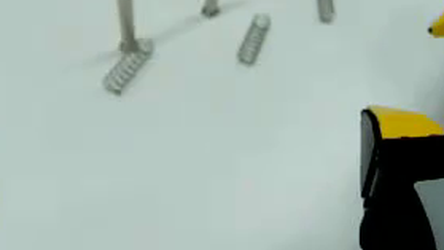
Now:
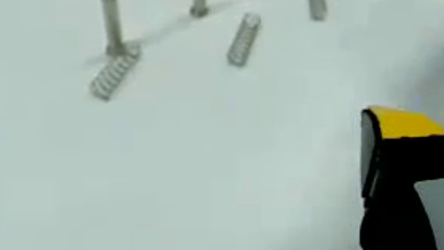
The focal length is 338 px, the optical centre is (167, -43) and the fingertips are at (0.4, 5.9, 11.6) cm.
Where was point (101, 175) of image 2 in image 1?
[110, 169]
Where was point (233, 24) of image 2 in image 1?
[243, 24]
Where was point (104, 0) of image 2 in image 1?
out of view
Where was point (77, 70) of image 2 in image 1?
[88, 66]
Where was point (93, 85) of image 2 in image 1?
[105, 80]
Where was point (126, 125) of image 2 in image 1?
[135, 122]
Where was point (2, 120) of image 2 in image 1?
[9, 114]
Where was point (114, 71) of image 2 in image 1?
[127, 67]
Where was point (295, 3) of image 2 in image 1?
[304, 5]
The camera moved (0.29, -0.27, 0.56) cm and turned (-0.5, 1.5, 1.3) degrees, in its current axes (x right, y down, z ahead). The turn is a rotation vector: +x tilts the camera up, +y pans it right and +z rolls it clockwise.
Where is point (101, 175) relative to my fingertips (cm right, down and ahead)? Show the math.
Match in image 1: (110, 169)
Lens distortion: too large to triangulate
Depth by eye ≈ 16.7 cm
Right of the camera ≈ -3.9 cm
Down from the camera ≈ 12.9 cm
From the fingertips = (right, down, depth) − fingertips = (-3.9, 12.9, 16.7) − (0.4, 5.9, 11.6) = (-4.3, 7.0, 5.1) cm
Would the fingertips close on that exact spot? no
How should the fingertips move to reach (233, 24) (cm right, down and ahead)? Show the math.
Match in image 1: (243, 24)
Lens distortion: small
With the camera's turn undone = (243, 24) rotated by (0.5, -1.5, -1.3) degrees = (235, 19)
Shift in y = 19 − 24 = -5 px, too small to triangulate
Depth by eye ≈ 29.2 cm
Right of the camera = (x − centre x) × depth ÷ focal length = (233 − 167) × 29.2 ÷ 338 = 5.7 cm
Down from the camera = (y − centre y) × depth ÷ focal length = (24 − (-43)) × 29.2 ÷ 338 = 5.8 cm
From the fingertips = (right, down, depth) − fingertips = (5.7, 5.8, 29.2) − (0.4, 5.9, 11.6) = (5.3, -0.1, 17.6) cm
Would the fingertips close on that exact spot? no
